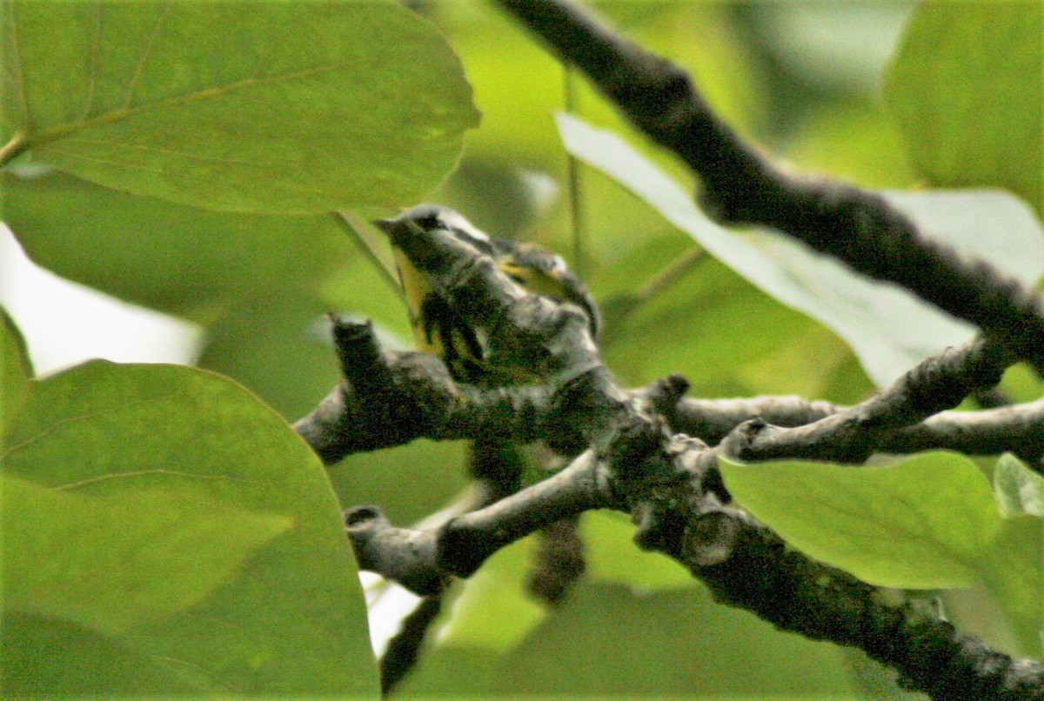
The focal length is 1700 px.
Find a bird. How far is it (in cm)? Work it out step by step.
Location: (447, 319)
Edges: (398, 277), (599, 315)
Size in the image = √((599 − 398)² + (315 − 277)²) = 205 px
True size ≈ 5.5 cm
Depth = focal length × true size ÷ size in the image = 1700 × 5.5 ÷ 205 = 45.6 cm
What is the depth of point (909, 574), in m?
0.383
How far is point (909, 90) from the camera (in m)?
0.627
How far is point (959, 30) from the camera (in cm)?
60.8
